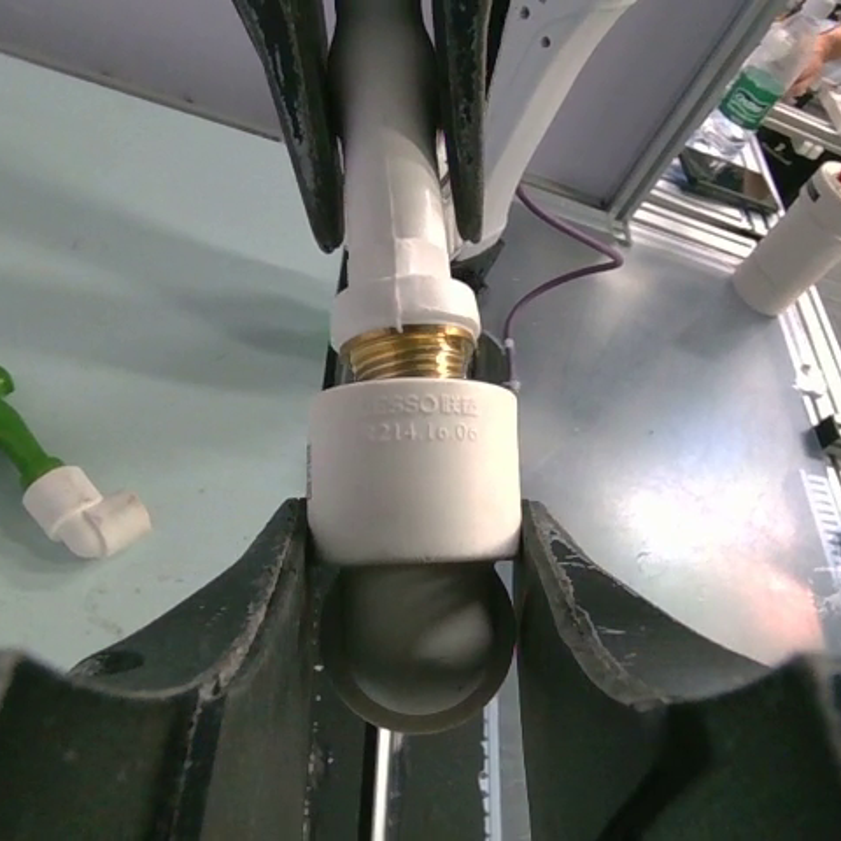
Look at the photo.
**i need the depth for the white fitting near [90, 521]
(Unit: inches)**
17.2 in

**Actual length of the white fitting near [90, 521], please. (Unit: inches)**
2.7 in

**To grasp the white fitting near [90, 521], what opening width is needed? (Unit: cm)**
3.8 cm

